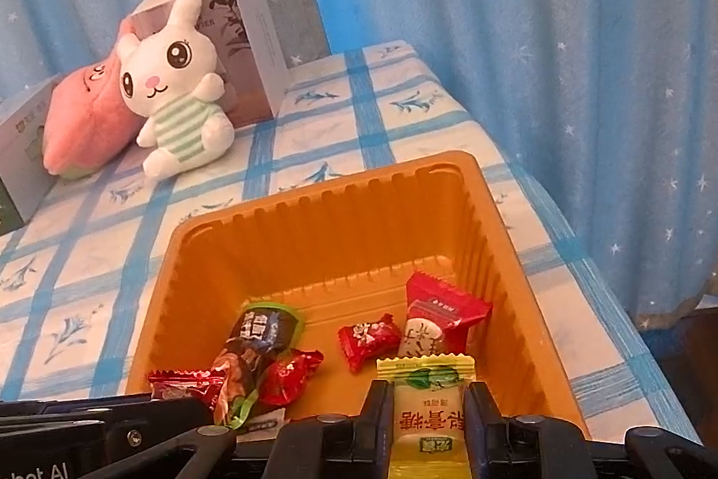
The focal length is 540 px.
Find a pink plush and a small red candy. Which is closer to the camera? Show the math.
Pink plush: pixel (89, 125), depth ≈ 57.5 cm
Small red candy: pixel (286, 377), depth ≈ 30.1 cm
Depths: 30.1 < 57.5
Closer: small red candy
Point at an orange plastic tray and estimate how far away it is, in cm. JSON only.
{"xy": [334, 250], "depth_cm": 37.8}
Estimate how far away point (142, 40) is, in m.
0.510
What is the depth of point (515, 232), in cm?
39.0
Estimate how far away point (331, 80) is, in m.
0.691
